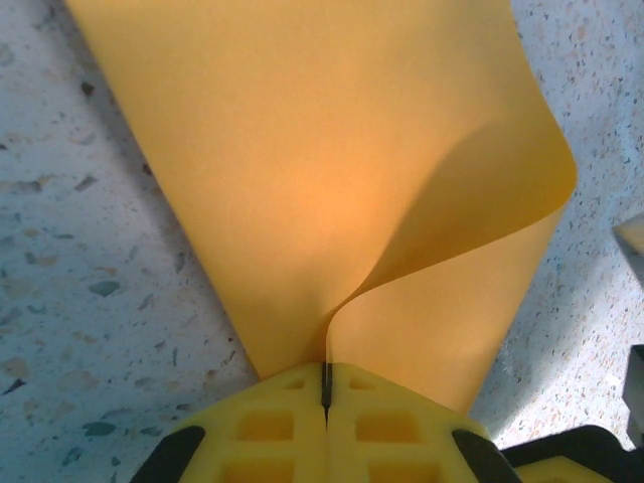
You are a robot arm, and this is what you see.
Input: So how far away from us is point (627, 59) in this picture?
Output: approximately 138 millimeters
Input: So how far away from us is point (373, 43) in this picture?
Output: approximately 81 millimeters
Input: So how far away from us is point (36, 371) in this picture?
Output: approximately 63 millimeters
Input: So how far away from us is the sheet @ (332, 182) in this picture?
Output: approximately 83 millimeters
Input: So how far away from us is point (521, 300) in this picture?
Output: approximately 135 millimeters
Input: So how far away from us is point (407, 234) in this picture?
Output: approximately 98 millimeters
